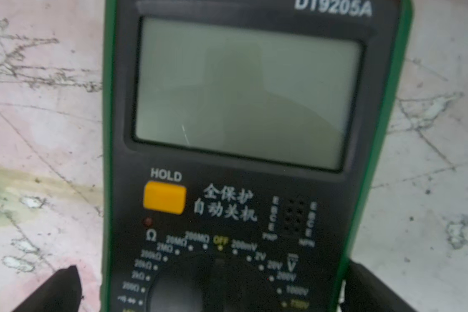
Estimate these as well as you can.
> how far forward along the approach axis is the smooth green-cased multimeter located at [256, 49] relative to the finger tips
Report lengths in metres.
Along the tool axis, the smooth green-cased multimeter sits beyond the tool tip by 0.015 m.
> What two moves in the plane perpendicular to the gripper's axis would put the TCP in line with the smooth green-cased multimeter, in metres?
In the wrist camera view, aligning the jaws with the smooth green-cased multimeter takes a move of 0.013 m to the right and 0.070 m up.
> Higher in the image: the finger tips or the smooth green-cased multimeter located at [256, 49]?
In the image, the smooth green-cased multimeter located at [256, 49] appears higher than the finger tips.
